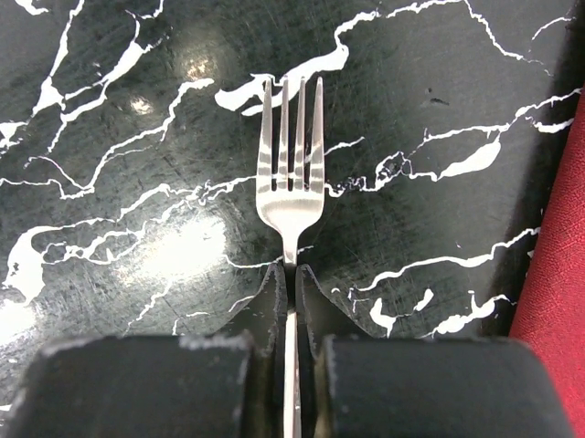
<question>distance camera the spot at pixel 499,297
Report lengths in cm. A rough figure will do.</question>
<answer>Close to 16 cm.</answer>
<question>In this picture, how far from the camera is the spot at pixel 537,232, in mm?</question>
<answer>157 mm or so.</answer>
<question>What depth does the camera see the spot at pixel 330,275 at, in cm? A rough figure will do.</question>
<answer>Estimated at 15 cm.</answer>
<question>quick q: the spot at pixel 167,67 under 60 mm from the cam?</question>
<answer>No</answer>
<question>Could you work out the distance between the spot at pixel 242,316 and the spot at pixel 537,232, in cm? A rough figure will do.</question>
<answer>Close to 14 cm.</answer>
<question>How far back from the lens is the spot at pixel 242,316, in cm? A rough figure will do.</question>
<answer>Estimated at 9 cm.</answer>
